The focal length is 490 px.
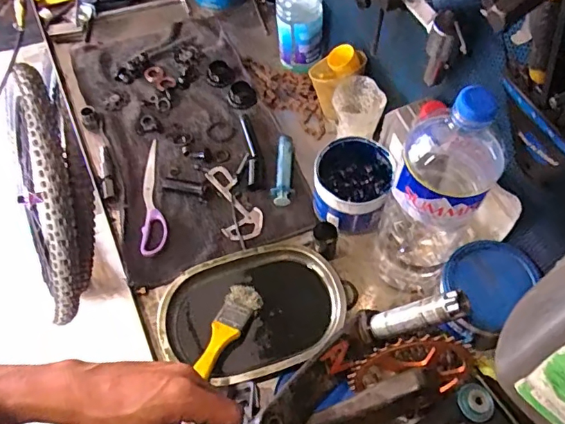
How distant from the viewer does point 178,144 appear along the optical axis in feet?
2.434

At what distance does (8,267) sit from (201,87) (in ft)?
4.108

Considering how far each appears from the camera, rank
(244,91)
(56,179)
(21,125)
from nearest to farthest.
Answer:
(244,91) → (56,179) → (21,125)

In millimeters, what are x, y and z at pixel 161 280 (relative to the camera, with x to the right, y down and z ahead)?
(-156, 89, 630)

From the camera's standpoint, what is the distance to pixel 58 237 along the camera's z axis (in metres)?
1.060

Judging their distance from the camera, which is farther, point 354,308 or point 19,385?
point 354,308

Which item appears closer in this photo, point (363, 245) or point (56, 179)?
point (363, 245)

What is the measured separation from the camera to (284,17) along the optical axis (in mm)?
741

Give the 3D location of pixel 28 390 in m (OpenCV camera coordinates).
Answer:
(-0.193, 0.135, 0.371)

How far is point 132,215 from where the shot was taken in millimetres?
673

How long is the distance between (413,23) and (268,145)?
10.68 inches

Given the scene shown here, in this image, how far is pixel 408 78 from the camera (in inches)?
23.73

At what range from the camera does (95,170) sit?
0.724 meters

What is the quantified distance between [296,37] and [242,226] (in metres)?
0.310

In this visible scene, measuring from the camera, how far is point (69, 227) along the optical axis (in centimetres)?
106.2

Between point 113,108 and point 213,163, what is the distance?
20.4cm

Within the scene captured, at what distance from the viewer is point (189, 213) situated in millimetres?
674

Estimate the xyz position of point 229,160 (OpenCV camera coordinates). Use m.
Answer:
(-0.079, -0.077, 0.727)

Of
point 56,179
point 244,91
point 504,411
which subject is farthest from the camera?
point 56,179

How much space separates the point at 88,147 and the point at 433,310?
0.556 m

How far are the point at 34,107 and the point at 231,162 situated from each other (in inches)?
23.70

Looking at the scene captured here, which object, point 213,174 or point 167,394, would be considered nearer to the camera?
point 167,394

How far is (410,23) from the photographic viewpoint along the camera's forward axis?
0.562m
